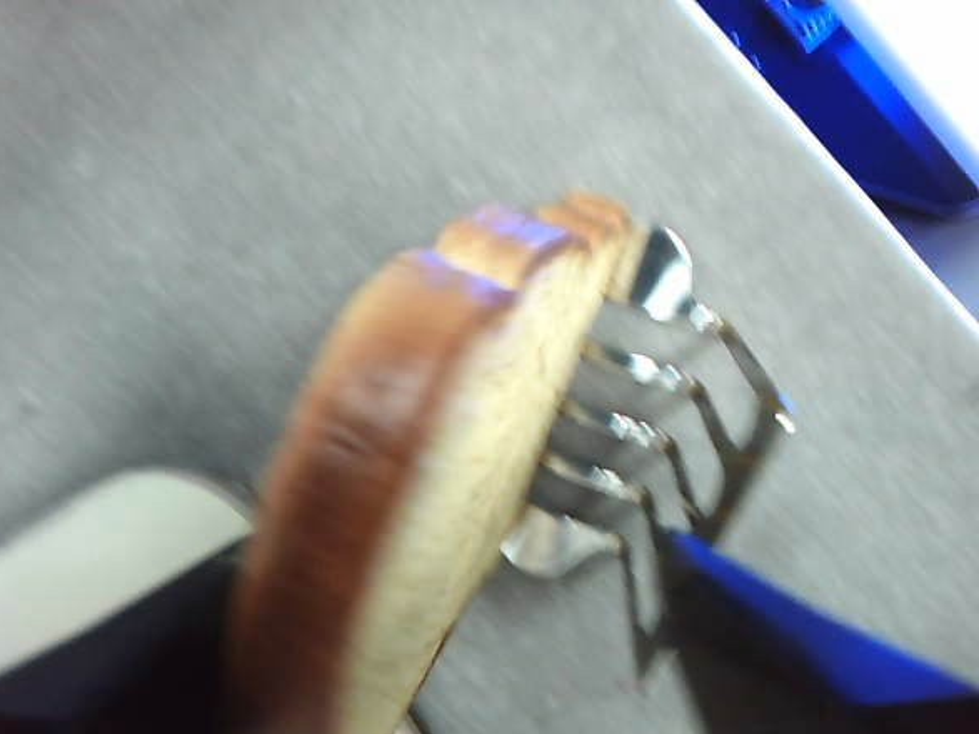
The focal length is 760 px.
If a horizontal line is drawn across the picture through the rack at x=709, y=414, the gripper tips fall below it.
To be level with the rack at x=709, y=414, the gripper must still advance 9.0 cm.
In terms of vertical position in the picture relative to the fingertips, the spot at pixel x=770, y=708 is further down.
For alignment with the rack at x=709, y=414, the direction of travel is right.
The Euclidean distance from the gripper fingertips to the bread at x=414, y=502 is 4.9 cm.
